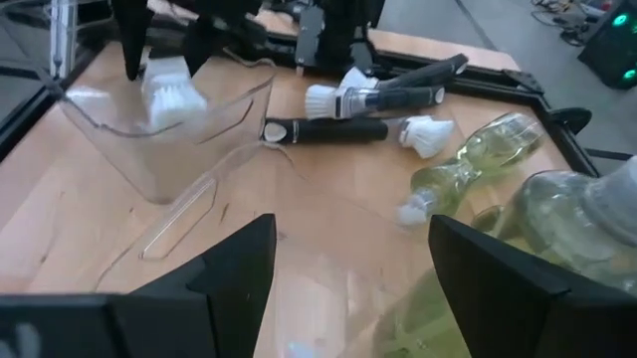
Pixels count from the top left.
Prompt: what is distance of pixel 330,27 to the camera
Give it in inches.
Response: Around 18.8 inches

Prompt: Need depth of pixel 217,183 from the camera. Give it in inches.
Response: Around 14.1 inches

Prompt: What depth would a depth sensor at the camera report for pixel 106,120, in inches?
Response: Around 15.3 inches

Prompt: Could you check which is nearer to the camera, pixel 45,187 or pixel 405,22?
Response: Pixel 45,187

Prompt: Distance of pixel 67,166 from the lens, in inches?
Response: Around 13.4 inches

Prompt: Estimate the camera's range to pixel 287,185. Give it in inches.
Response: Around 14.7 inches

